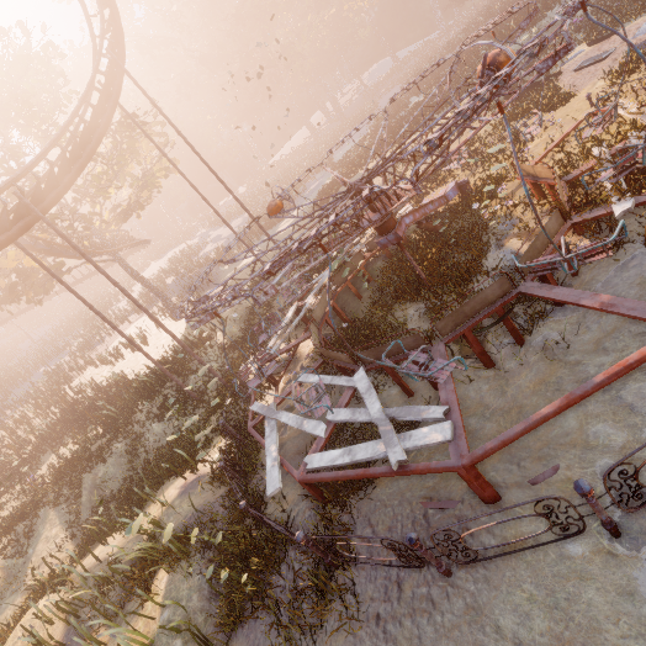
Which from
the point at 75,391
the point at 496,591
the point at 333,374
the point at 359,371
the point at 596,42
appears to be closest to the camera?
the point at 496,591

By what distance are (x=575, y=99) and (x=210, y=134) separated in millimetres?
62947

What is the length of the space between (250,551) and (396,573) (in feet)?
9.62

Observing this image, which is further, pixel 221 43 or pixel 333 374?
pixel 221 43

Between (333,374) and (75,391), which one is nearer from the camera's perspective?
(333,374)

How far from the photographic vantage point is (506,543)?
474cm

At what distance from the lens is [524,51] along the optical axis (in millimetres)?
4734

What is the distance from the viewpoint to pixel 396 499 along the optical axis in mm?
6661

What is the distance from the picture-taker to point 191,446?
13.2 meters

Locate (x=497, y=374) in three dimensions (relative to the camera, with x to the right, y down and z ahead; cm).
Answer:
(335, 99, 770)

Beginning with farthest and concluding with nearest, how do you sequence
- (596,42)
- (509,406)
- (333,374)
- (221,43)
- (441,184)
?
(221,43), (596,42), (441,184), (333,374), (509,406)

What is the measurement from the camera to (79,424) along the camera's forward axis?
22.5 m

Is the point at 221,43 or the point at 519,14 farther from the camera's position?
the point at 221,43

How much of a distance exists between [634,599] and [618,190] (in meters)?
6.01

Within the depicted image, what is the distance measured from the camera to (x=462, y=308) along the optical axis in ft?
23.5

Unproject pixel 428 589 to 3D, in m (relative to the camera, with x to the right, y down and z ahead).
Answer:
(1.38, 3.50, 5.23)

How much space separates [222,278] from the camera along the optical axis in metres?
32.0

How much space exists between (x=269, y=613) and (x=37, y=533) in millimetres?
14714

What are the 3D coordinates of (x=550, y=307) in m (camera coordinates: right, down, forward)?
(4.36, -0.29, 7.73)

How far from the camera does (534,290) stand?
681 cm

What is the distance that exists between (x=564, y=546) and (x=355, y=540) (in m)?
3.09

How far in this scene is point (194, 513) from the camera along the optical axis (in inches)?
413

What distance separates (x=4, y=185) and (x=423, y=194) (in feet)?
47.5
